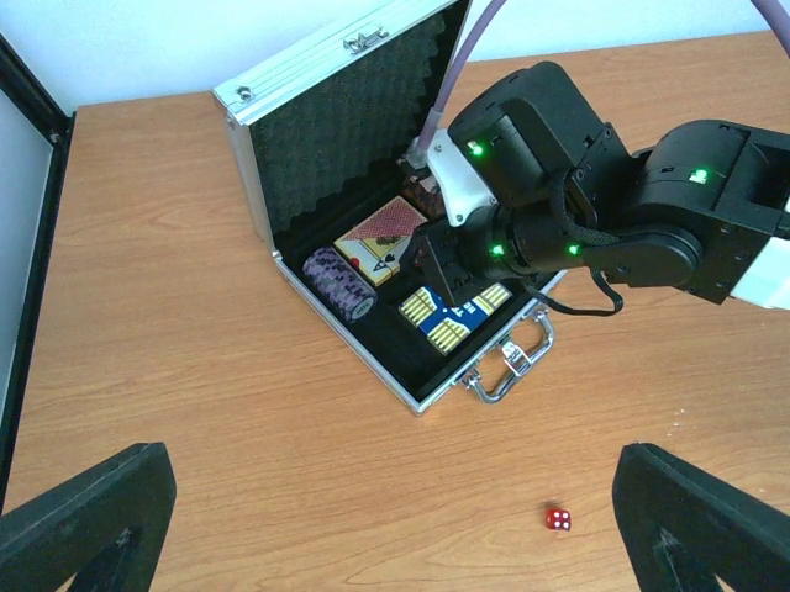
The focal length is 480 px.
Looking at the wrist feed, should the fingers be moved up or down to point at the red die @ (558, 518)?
Down
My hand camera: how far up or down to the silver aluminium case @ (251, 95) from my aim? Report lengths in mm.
61 mm up
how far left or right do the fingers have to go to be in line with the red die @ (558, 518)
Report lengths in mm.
134 mm right
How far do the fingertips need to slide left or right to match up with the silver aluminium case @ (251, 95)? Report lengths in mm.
87 mm left
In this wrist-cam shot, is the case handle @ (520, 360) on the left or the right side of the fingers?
Right
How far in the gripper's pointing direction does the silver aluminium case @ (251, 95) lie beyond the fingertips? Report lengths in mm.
243 mm
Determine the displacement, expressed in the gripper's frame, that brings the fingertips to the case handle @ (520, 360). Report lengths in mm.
119 mm right / 172 mm down / 315 mm forward
